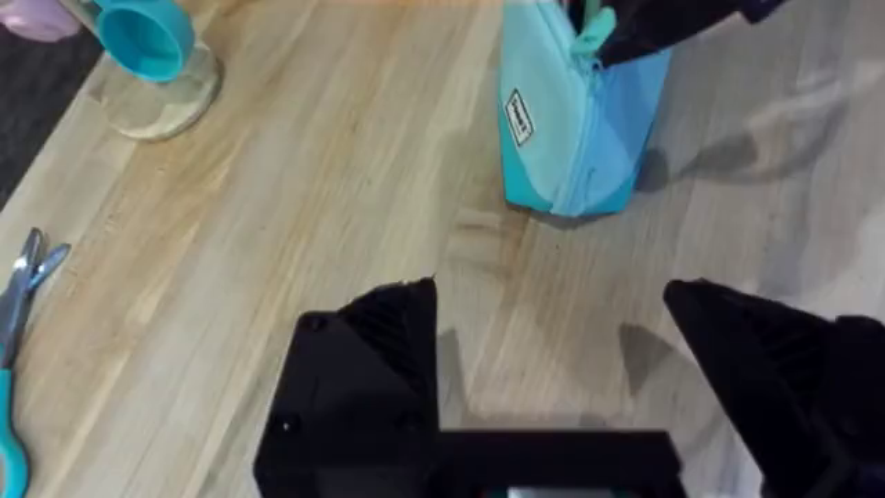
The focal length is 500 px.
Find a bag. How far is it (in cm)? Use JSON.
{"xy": [575, 108], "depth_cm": 25.5}
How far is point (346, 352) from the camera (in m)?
0.141
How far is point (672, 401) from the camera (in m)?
0.281
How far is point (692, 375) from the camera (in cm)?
28.3
